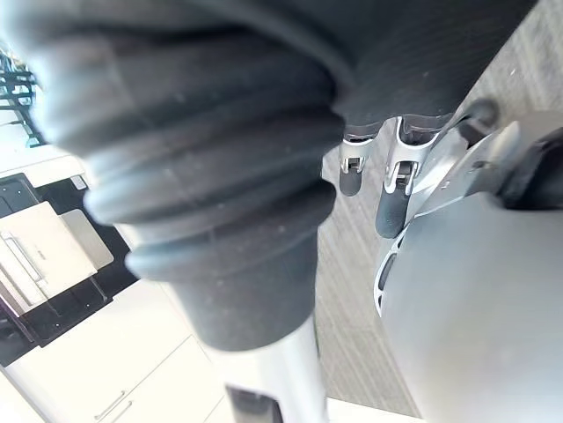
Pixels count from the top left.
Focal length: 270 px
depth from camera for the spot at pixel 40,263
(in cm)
about 105.8 cm

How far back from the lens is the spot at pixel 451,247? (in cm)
about 12.2 cm

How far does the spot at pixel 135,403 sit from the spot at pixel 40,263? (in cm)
about 83.0 cm

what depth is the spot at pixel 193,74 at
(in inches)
about 1.8 in

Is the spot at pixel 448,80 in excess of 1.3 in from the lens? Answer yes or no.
yes

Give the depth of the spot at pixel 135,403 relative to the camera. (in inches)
about 52.7 in

